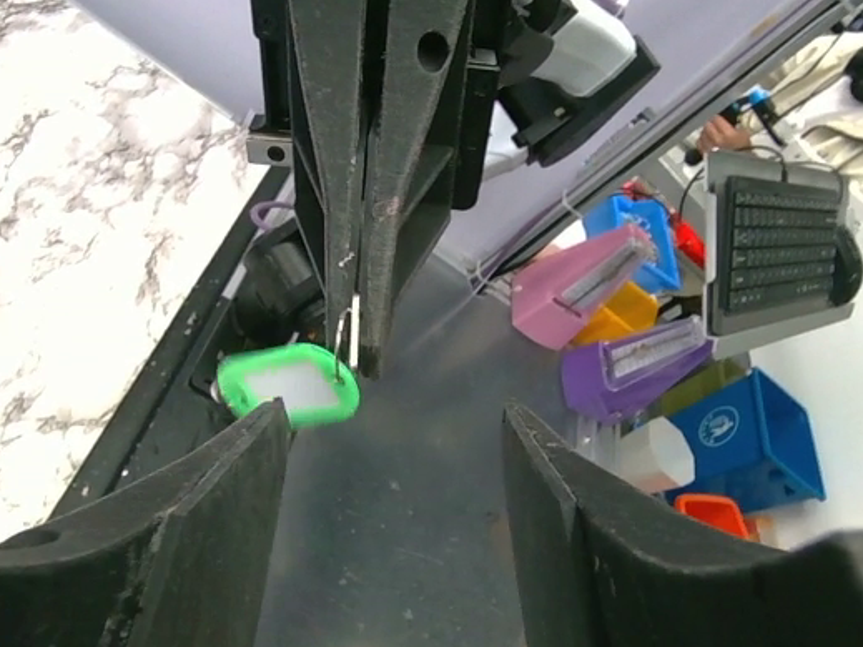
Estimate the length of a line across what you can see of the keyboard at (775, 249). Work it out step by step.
Real size: about 14.1 cm
Edge pixels: (768, 319), (782, 183)
Apparent size = sqrt((782 - 768)^2 + (319 - 183)^2) = 137 px
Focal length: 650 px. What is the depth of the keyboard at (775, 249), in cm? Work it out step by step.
Distance from the camera = focal length * real size / apparent size = 650 * 14.1 / 137 = 66.9 cm
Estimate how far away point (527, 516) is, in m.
0.113
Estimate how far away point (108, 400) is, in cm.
54.6
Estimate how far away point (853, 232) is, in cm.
85.4
